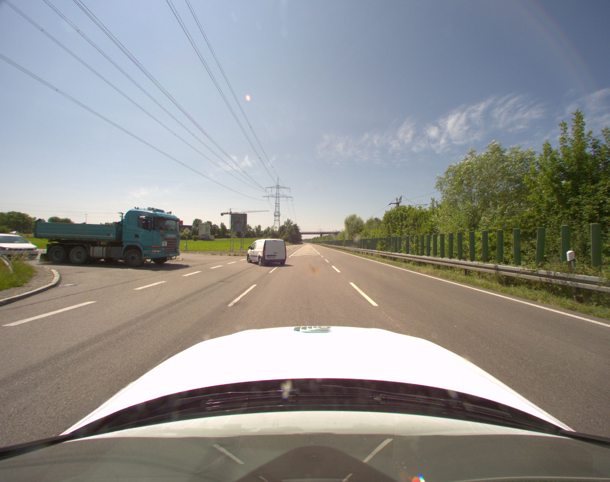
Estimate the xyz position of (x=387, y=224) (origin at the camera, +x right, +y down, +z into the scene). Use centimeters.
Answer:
(866, -167, 2521)

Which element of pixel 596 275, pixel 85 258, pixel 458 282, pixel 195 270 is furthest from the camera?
pixel 85 258

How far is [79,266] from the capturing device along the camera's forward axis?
12.9 metres

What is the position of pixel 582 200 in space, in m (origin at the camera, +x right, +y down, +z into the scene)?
(9.34, -1.31, 7.81)

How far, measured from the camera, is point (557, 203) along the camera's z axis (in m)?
8.42

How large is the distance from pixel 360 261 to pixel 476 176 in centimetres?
898

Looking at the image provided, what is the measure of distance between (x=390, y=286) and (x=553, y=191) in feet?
24.3

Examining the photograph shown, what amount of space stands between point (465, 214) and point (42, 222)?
24719 mm

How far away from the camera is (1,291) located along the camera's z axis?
680 cm

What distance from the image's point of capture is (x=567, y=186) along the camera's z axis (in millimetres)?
8099

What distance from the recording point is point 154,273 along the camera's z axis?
11251 mm

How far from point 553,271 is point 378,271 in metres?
6.64

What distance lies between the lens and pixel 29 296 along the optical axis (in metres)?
6.54

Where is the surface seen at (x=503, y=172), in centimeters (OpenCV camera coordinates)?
(1056, -359, 1244)

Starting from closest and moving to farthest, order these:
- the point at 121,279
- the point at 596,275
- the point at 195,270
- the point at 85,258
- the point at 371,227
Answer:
the point at 596,275
the point at 121,279
the point at 195,270
the point at 85,258
the point at 371,227

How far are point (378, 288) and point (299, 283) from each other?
2.77 meters

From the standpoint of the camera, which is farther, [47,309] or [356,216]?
[356,216]

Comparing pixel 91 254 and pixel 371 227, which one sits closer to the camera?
pixel 91 254

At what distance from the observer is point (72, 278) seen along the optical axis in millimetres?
9441

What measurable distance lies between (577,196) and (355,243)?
78.0 feet

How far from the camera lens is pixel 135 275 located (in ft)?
34.5

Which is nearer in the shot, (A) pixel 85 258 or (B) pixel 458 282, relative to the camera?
(B) pixel 458 282

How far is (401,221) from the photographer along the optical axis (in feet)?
74.8
